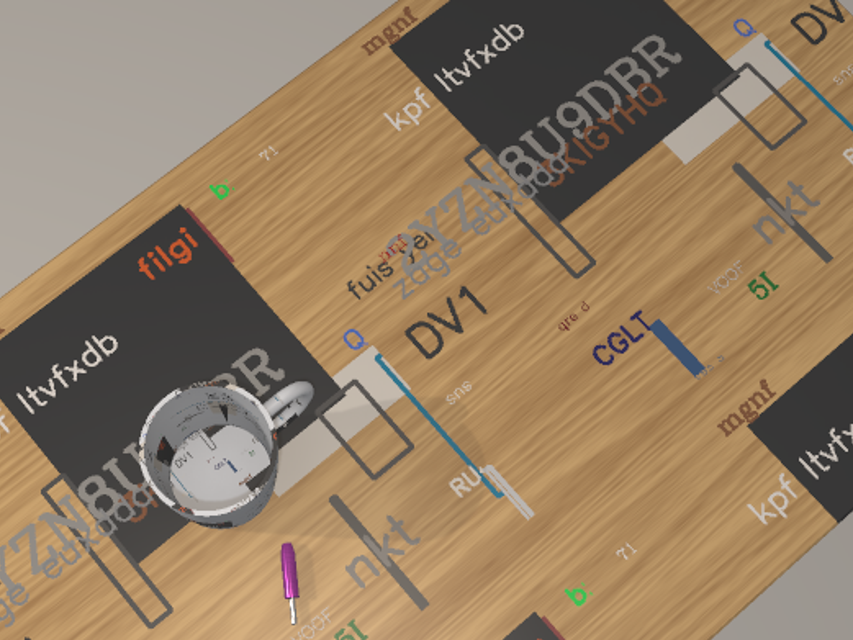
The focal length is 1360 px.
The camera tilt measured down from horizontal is 71°.
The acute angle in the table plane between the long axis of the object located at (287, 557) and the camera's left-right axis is 83°.
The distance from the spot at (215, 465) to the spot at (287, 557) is 0.082 m.
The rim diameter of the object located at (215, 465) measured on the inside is 0.082 m.
